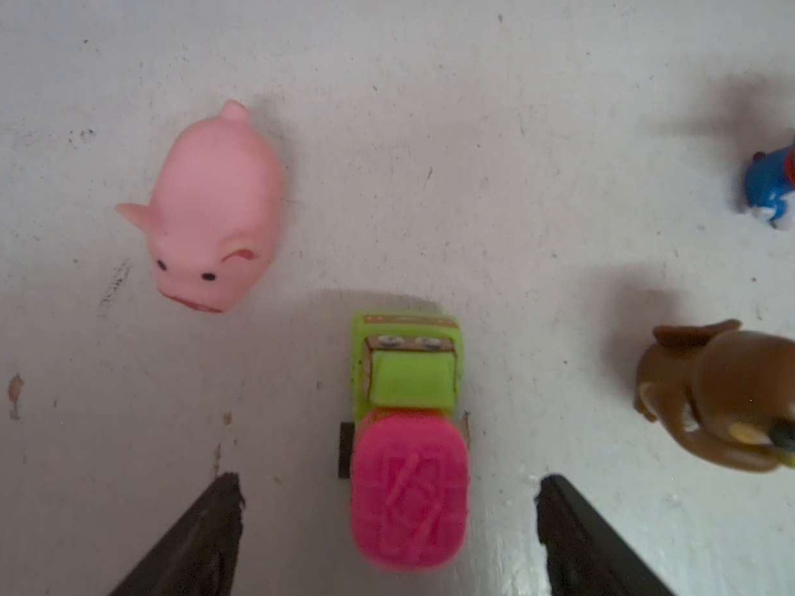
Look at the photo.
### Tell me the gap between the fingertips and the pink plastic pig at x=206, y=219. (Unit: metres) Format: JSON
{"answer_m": 0.073}

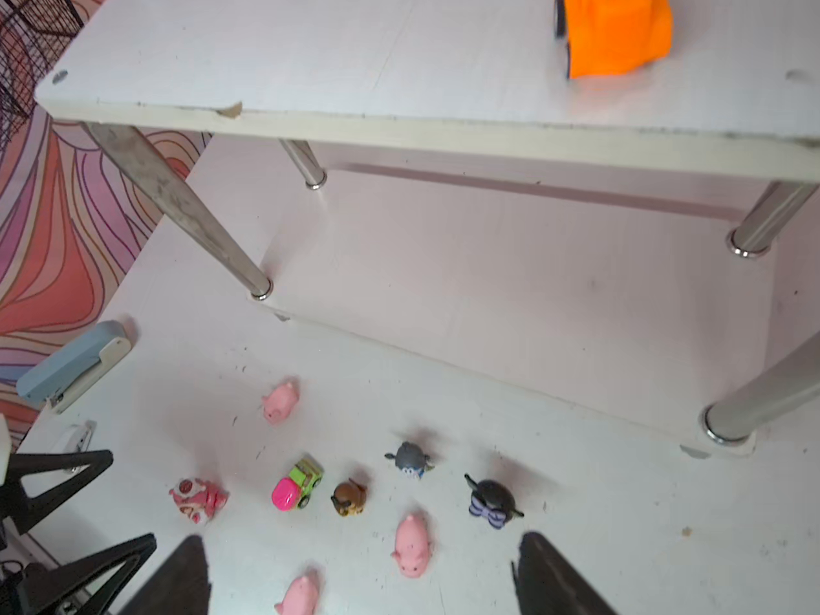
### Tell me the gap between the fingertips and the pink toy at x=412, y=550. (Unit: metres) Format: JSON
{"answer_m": 0.354}

